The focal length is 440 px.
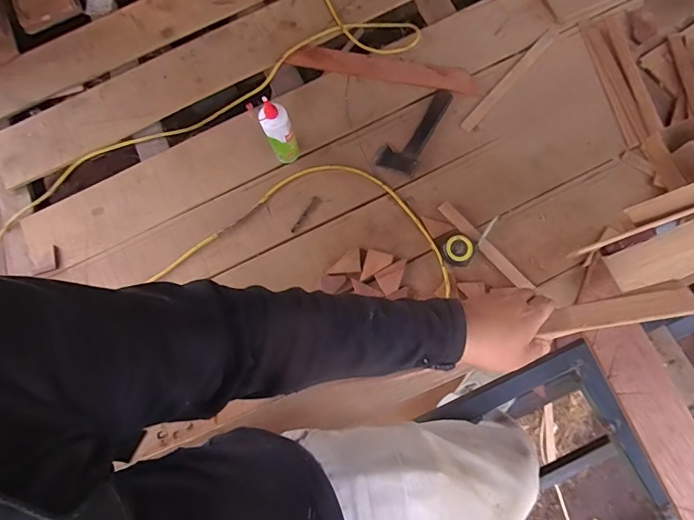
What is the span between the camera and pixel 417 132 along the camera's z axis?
3.795 ft

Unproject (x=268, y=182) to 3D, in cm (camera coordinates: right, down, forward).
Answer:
(-20.7, -20.4, 114.6)

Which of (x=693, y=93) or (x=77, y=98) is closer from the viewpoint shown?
(x=693, y=93)

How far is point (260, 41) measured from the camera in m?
1.25

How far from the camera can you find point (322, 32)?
1231 millimetres

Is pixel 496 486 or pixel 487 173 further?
pixel 487 173

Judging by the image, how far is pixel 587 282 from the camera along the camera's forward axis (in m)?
0.54

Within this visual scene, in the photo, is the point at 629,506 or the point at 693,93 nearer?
the point at 693,93

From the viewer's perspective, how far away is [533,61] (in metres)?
1.19

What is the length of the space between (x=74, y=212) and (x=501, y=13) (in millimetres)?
1279

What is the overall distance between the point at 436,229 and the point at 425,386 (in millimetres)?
609

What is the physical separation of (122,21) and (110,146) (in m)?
0.40

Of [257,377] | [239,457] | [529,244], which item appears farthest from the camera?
[529,244]

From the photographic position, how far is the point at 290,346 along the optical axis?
38.8cm

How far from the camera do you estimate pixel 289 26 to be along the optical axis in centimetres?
126.0

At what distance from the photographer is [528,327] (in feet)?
1.42

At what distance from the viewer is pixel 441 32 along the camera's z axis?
3.936ft

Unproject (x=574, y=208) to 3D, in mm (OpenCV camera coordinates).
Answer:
(556, -125, 1067)

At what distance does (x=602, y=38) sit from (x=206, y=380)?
4.478 ft

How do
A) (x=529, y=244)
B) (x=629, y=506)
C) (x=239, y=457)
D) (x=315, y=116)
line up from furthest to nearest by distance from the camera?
(x=629, y=506)
(x=315, y=116)
(x=529, y=244)
(x=239, y=457)

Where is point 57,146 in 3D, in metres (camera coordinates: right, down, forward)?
(-0.791, -0.309, 1.191)

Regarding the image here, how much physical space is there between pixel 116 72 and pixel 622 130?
138.4cm

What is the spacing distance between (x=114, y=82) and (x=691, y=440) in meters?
1.48
